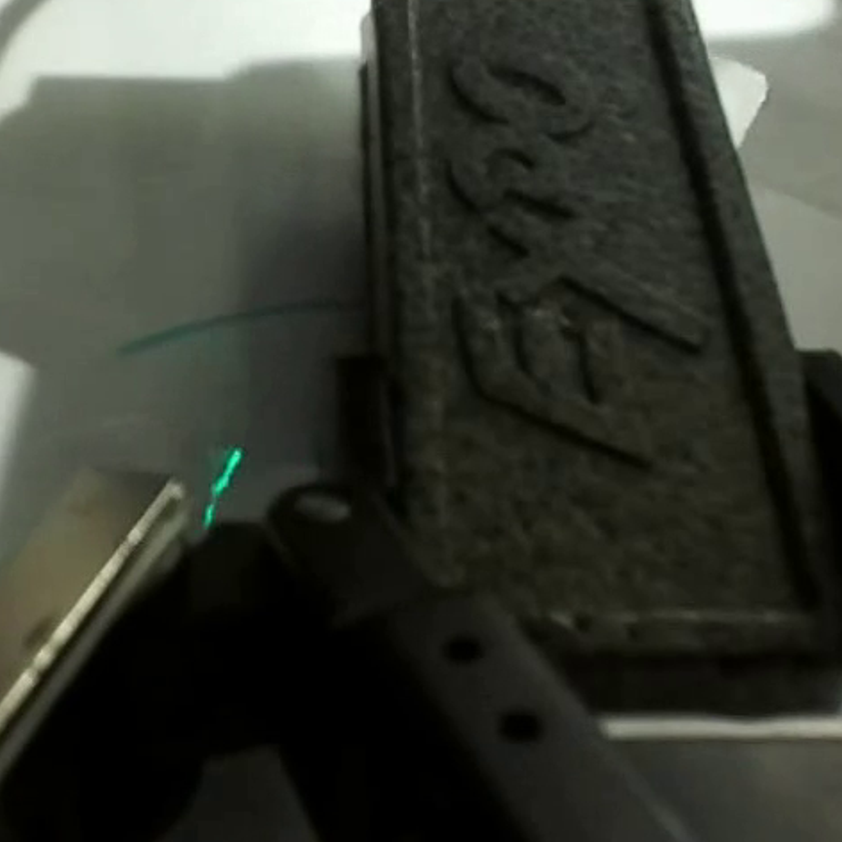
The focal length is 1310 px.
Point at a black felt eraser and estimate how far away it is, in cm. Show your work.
Position in the image: (553, 248)
Endpoints: (383, 358), (774, 287)
Apparent span = √((774 - 383)² + (358 - 287)²) = 397 px
True span ≈ 4.9 cm
Distance from the camera = focal length · true span / apparent span = 1310 · 4.9 / 397 = 16.2 cm
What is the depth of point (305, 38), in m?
0.272
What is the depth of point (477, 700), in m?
0.089
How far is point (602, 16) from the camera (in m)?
0.195
